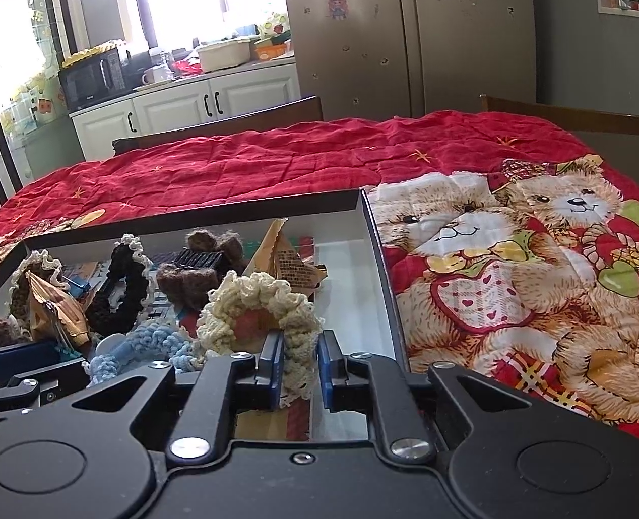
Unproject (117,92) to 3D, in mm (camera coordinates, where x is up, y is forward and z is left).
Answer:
(879, 1635, 1059)

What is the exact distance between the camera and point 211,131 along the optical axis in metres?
0.735

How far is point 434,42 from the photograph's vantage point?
3.666 ft

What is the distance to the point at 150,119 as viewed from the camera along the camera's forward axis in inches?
67.01

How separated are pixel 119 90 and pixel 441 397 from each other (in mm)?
2097

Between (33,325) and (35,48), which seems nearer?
(33,325)

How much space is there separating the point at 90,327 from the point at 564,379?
0.886 feet

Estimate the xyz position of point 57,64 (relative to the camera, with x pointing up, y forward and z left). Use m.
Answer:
(1.185, 1.642, 1.589)

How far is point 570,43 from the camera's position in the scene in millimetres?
920

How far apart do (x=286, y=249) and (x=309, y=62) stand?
121.6 centimetres

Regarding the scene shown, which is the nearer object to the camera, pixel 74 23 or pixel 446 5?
pixel 446 5

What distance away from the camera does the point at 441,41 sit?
111.0 cm

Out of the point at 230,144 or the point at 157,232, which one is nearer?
the point at 157,232

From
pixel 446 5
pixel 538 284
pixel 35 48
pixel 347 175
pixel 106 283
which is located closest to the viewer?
pixel 538 284

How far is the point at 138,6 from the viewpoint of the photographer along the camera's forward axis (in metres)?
1.727

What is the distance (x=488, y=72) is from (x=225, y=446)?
1450 millimetres

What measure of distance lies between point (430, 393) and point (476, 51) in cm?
139.7

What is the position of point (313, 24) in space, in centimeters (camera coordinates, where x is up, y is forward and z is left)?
(81.1, 112.2, 1.2)

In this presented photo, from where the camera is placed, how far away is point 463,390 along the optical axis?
0.245 feet

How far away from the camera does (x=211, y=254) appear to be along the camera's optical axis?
0.227 metres

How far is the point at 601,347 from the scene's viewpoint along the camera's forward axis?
16.1cm

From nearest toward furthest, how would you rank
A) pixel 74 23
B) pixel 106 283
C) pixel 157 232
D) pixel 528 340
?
pixel 528 340, pixel 106 283, pixel 157 232, pixel 74 23

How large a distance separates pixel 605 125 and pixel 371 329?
690 millimetres
